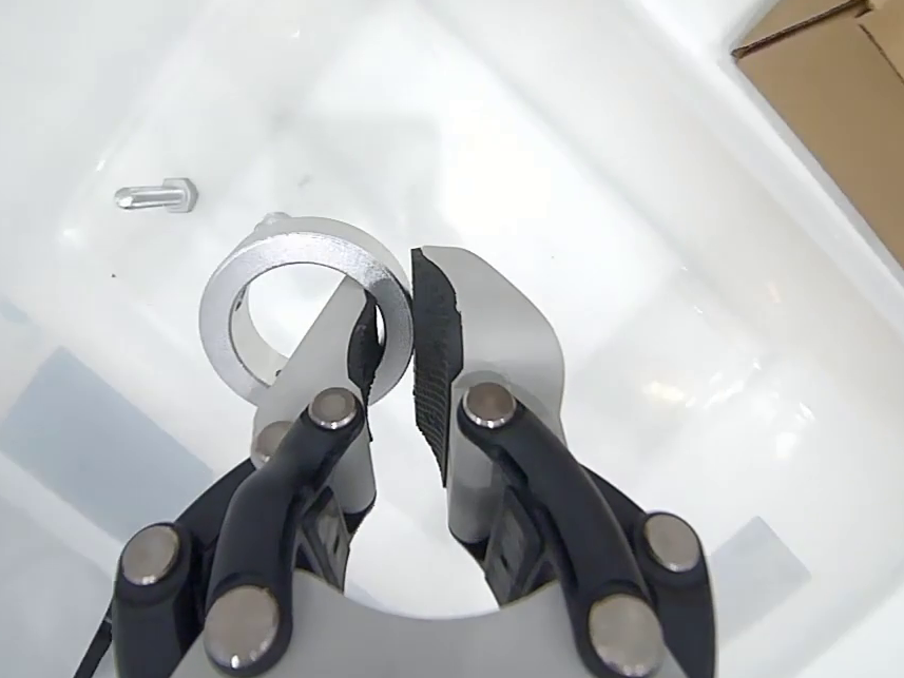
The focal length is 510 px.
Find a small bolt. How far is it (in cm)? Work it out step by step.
Location: (156, 199)
Edge pixels: (114, 195), (197, 195)
Span in pixels = 197 - 114 = 83 px
True span ~ 3.1 cm
Depth = focal length * true span / span in pixels = 510 * 3.1 / 83 = 19.0 cm
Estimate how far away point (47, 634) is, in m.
0.245
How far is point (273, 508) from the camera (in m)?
0.071
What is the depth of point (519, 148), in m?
0.201
